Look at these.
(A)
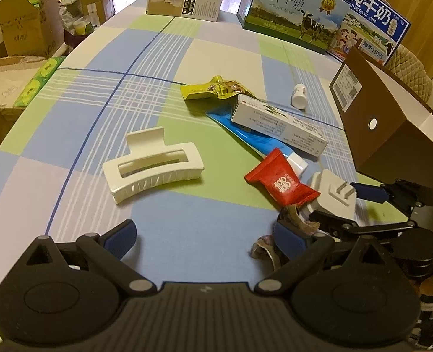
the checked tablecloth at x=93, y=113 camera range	0.229 m.
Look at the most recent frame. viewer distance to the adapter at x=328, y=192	0.214 m.
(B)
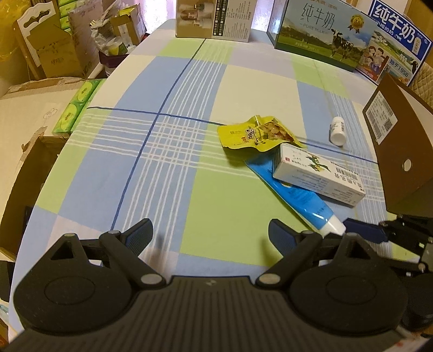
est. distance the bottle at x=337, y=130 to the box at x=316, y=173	0.119 m.
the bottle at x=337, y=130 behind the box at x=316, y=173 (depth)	0.061 m.
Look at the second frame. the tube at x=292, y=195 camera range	0.210 m.
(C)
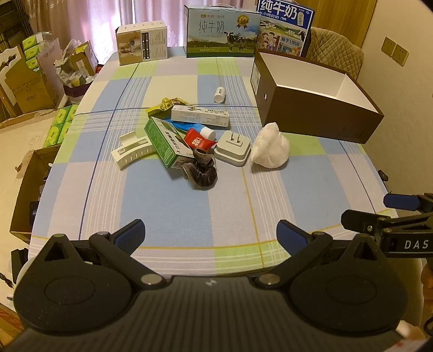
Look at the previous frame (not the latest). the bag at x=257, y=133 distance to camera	0.241 m.
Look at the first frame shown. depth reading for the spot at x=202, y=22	0.447 m.
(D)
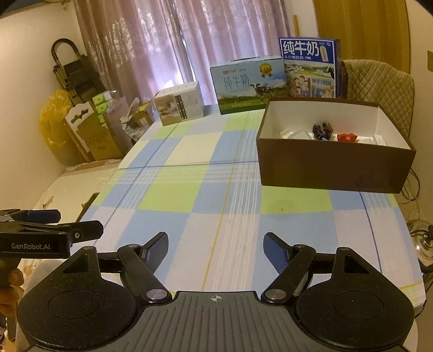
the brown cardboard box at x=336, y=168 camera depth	0.347 m.
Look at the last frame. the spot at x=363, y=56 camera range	0.554 m.
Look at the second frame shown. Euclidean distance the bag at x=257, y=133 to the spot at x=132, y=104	0.188 m.
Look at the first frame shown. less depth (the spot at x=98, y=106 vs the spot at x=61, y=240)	The spot at x=61, y=240.
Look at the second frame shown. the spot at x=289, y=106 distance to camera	0.311 m.
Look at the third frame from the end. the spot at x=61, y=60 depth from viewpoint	0.680 m.
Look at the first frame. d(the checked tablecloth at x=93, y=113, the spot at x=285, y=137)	0.235 m.
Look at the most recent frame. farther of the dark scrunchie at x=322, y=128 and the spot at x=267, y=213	The dark scrunchie at x=322, y=128.
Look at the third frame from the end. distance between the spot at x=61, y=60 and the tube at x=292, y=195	1.122 m.
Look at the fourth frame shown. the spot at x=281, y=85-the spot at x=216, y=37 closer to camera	The spot at x=281, y=85.
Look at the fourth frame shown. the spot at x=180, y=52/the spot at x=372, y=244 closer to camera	The spot at x=372, y=244.
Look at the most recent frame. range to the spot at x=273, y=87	0.682 m.
